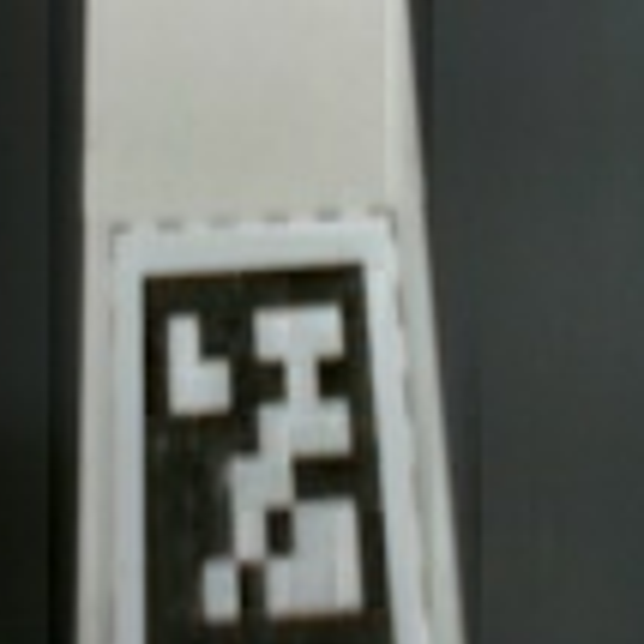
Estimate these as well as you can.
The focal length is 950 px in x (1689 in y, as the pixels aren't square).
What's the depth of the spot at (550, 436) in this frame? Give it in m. approximately 0.204 metres
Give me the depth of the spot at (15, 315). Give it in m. approximately 0.185 metres
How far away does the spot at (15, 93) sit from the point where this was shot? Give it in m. approximately 0.186 metres
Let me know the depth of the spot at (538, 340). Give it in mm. approximately 204 millimetres
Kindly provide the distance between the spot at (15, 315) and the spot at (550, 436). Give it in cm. approximately 11.1 centimetres
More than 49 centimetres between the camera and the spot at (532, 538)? no
